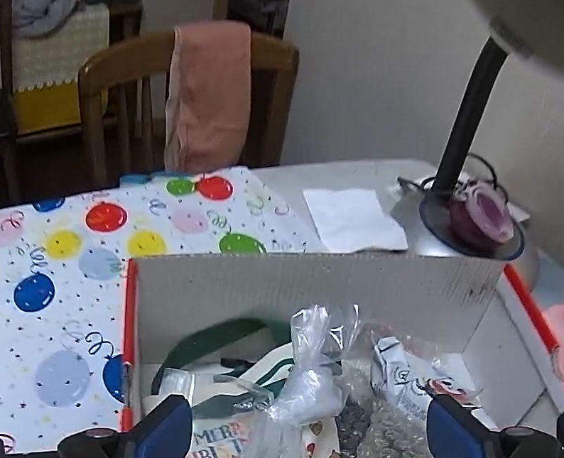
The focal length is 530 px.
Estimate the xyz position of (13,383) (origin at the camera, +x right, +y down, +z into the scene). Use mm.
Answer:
(-206, 112, 357)

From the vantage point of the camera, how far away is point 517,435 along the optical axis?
0.098 metres

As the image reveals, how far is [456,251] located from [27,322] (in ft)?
1.333

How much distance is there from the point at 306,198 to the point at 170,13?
1598mm

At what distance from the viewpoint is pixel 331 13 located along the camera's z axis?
93.7 centimetres

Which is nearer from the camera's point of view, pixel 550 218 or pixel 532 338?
pixel 532 338

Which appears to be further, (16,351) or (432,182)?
(432,182)

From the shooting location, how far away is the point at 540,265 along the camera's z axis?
554 mm

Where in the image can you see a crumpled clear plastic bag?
[309,387]

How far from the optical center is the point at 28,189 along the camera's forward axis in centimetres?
169.3

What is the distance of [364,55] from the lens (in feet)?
2.920

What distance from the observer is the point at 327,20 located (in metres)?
0.947

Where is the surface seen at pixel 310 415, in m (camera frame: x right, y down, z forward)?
(0.015, 0.102, 0.280)

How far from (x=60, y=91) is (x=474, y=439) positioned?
1876 millimetres

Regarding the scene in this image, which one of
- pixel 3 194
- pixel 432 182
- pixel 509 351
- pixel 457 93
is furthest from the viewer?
pixel 3 194

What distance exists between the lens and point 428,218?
54.8 centimetres

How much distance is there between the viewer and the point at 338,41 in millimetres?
941

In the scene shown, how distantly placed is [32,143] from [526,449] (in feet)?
6.352
